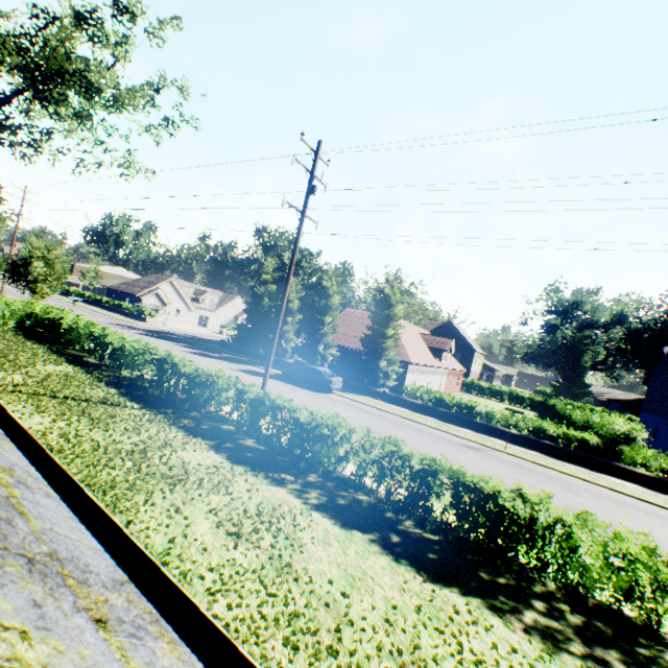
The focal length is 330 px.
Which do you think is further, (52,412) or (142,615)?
(52,412)

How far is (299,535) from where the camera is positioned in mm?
7074

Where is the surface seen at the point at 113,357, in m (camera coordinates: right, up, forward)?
(-11.35, -1.21, 17.17)

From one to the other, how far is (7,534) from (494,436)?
2510cm

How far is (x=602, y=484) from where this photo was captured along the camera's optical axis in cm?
1645

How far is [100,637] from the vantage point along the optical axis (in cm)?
67

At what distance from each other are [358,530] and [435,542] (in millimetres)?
1966

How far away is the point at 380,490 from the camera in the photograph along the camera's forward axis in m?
9.61

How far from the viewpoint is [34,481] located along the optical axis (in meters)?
1.34

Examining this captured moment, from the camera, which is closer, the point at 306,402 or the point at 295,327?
the point at 306,402

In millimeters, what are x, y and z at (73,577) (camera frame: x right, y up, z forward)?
(-640, -599, 820)

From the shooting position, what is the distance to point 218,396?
12945 mm

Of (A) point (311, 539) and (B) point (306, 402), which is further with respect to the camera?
(B) point (306, 402)

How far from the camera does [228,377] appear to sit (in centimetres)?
1402

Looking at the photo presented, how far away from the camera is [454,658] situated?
16.6 feet

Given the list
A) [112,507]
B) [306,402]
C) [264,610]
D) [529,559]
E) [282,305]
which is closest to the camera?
[264,610]

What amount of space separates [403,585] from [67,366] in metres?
17.1

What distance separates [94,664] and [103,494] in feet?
27.1

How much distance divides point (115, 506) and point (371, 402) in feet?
63.1

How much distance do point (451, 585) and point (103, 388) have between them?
1426 cm

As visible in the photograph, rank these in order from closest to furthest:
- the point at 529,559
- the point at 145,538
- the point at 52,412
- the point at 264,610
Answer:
the point at 264,610 → the point at 145,538 → the point at 529,559 → the point at 52,412

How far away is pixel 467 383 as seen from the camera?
52.9 meters

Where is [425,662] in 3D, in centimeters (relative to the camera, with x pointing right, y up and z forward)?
(134, -480, 489)
